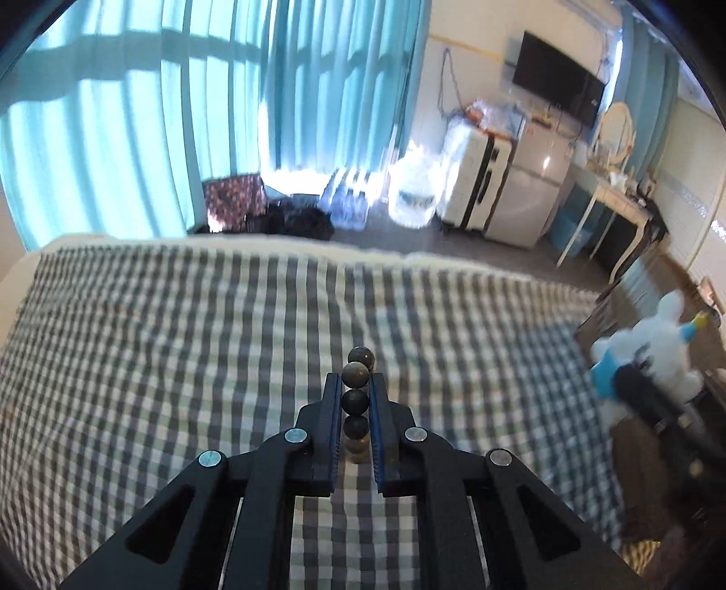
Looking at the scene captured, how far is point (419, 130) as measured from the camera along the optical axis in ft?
4.714

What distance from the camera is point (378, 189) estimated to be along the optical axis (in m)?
1.592

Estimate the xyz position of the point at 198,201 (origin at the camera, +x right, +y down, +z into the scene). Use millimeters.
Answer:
(-699, -502, 1068)

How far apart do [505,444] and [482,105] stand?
5.250 ft

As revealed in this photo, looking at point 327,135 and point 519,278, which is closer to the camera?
point 519,278

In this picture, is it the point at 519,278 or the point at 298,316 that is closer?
the point at 298,316

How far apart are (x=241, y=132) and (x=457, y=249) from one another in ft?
4.583

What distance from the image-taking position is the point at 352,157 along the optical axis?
166.5 cm

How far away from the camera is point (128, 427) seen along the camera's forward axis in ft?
0.505

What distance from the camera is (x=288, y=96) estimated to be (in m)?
1.342

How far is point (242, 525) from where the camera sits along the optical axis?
0.143 ft

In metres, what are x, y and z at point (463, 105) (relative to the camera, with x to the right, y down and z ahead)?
(0.680, -1.253, 1.266)

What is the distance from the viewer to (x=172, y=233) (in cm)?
86.0

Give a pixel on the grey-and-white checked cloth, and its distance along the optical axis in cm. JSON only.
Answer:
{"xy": [181, 344], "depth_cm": 20.7}

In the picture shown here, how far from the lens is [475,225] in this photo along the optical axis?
1.478 metres

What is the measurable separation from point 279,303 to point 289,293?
0.013 metres

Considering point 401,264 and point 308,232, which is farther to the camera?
point 308,232

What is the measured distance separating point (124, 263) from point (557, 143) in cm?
180.9
